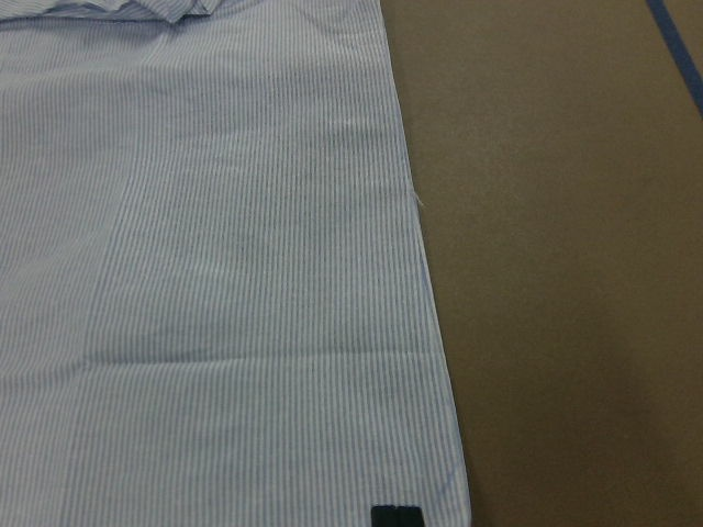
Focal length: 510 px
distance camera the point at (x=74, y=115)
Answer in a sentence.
The picture puts the point at (x=74, y=115) at a depth of 11.6 inches.

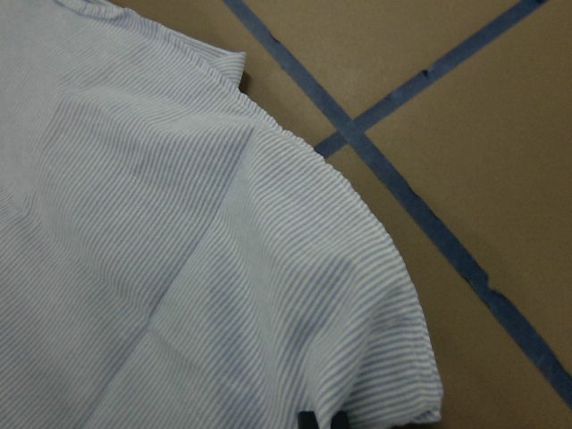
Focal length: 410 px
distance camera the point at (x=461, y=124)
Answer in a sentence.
The picture puts the point at (x=461, y=124) at a depth of 8.2 inches.

